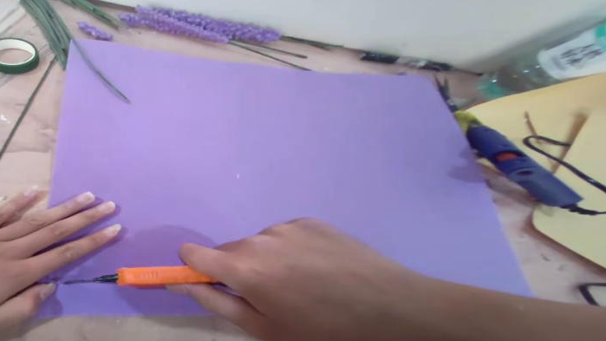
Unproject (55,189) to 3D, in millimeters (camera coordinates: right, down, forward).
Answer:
(-180, 13, 176)

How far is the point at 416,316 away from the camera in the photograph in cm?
17.1

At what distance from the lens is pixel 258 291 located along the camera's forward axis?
5.91 inches

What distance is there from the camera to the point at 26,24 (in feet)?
0.805

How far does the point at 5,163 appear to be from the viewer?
0.159 meters

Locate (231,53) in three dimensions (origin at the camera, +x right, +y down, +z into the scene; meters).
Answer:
(-0.077, -0.195, 0.394)

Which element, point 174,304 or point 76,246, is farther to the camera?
point 174,304

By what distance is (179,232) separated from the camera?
229mm

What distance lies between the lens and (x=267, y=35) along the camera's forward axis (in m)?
0.427

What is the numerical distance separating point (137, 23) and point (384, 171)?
1.182 feet

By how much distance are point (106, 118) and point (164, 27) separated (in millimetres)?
198

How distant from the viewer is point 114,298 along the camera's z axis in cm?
16.2

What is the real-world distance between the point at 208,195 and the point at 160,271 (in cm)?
11.7

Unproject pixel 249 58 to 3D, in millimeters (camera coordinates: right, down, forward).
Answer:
(-58, -184, 403)

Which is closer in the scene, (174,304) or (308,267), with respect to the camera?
(308,267)

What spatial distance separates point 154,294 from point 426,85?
0.482 metres

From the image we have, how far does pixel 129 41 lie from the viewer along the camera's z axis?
0.316 meters

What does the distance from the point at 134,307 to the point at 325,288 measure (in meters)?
0.127

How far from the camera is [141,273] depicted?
0.155 m

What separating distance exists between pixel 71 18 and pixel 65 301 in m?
0.413
